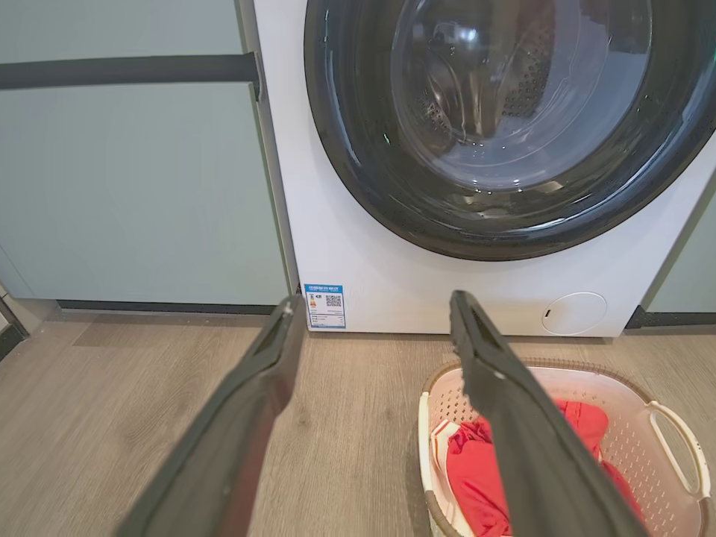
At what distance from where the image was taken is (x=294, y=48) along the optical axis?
1.324ft

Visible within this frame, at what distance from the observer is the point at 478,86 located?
1.415ft

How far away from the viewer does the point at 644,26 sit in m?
0.347

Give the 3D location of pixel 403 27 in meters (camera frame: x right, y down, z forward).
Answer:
(0.049, -0.267, 0.389)

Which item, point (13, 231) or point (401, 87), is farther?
point (13, 231)

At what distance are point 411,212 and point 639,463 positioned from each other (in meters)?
0.430

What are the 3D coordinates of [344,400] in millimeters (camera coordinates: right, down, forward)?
(-23, 221, 626)

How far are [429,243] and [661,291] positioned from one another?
0.444 m

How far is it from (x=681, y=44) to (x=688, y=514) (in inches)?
19.41

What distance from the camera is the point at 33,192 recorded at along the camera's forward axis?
57.5 cm

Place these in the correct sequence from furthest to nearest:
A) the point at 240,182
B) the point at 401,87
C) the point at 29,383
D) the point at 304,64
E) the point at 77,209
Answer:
the point at 29,383 → the point at 77,209 → the point at 240,182 → the point at 401,87 → the point at 304,64

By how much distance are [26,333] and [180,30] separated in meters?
0.735

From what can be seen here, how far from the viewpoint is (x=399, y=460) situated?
1.765 ft

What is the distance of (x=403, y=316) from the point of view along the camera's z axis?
0.666m

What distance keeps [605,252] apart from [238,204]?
56.7 centimetres

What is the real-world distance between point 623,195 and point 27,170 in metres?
0.838

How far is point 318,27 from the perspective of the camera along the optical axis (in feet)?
1.193

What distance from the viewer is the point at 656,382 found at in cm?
60.9

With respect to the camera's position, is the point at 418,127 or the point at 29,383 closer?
the point at 418,127

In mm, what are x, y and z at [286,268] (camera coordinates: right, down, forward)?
(-121, -1, 630)

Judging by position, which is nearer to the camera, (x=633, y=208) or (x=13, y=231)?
(x=633, y=208)

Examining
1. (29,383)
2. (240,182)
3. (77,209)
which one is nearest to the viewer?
(240,182)

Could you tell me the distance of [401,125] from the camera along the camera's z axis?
1.512 ft
